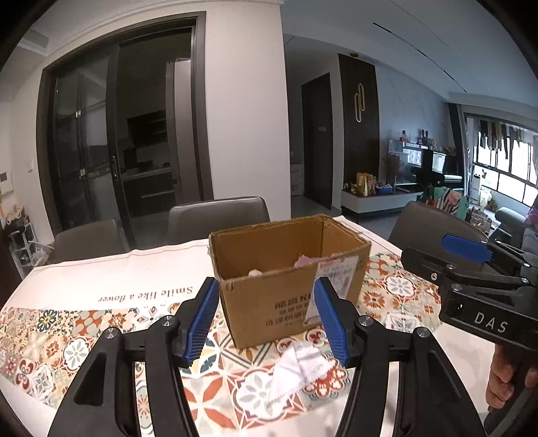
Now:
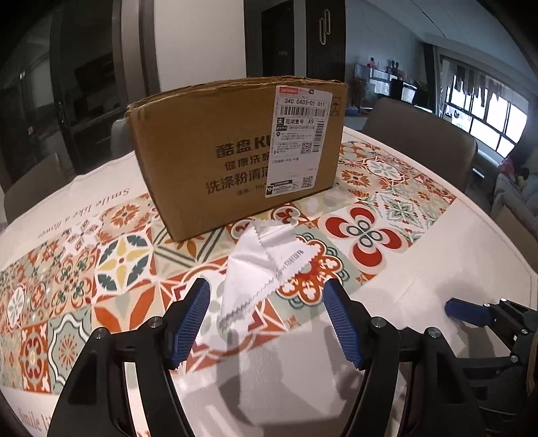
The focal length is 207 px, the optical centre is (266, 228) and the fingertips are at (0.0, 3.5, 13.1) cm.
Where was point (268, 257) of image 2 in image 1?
[300, 369]
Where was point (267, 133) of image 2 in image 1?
[309, 292]
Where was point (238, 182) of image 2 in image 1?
[286, 319]
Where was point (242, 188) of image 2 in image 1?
[288, 322]
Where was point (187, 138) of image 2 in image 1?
[258, 300]
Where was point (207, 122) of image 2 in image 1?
[271, 291]
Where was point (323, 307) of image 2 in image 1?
[329, 400]
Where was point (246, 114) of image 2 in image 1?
[296, 284]
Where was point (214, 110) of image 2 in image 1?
[276, 285]
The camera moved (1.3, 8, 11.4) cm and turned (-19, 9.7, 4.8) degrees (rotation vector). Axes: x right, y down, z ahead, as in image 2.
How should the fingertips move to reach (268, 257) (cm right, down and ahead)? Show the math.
In image 1: (300, 369)
Lens distortion: too large to triangulate
Estimated depth ~ 19.5 cm
Right of the camera = (x - centre x) * depth / focal length = (268 - 266) * 19.5 / 207 = 0.2 cm
Down from the camera = (y - centre y) * depth / focal length = (257 - 228) * 19.5 / 207 = 2.7 cm
Offset = (right, down, depth) - fingertips = (0.2, 2.7, 19.5) - (0.0, 3.5, 13.1) = (0.2, -0.8, 6.4) cm
Would the fingertips close on that exact spot? no
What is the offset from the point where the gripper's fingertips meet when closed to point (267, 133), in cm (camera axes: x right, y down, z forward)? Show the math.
In image 1: (309, 292)
Lens distortion: too large to triangulate
Estimated depth ~ 18.1 cm
Right of the camera ~ 0.1 cm
Down from the camera ~ -9.0 cm
Offset = (right, down, depth) - fingertips = (0.1, -9.0, 18.1) - (0.0, 3.5, 13.1) = (0.1, -12.5, 5.0) cm
Would the fingertips close on that exact spot? no
